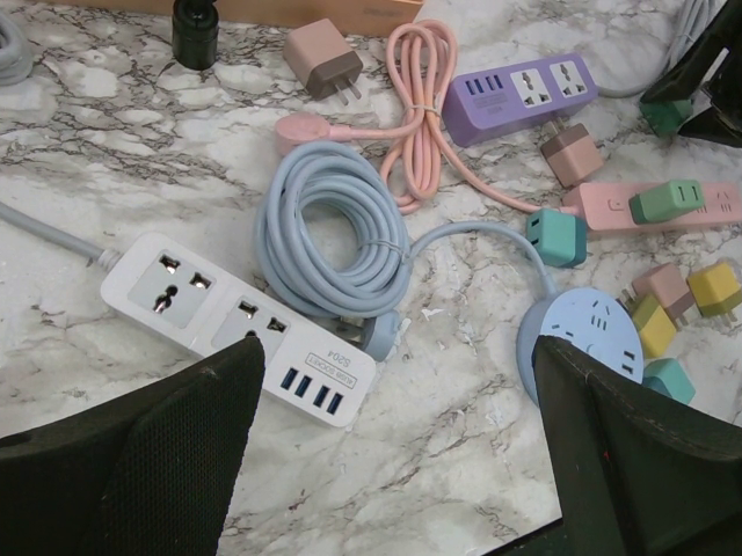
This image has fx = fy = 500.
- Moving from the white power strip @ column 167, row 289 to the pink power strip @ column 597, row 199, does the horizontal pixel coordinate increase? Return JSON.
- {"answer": "yes"}
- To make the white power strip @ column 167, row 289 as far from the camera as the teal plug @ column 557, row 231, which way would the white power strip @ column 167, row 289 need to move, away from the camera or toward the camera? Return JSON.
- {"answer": "away from the camera"}
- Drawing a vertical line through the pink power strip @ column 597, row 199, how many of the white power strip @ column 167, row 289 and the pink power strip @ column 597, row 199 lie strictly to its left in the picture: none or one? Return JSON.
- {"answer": "one"}
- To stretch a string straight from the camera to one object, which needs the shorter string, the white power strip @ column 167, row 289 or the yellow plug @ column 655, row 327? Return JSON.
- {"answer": "the white power strip"}
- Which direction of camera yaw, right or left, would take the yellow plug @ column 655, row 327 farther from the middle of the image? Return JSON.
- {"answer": "left"}
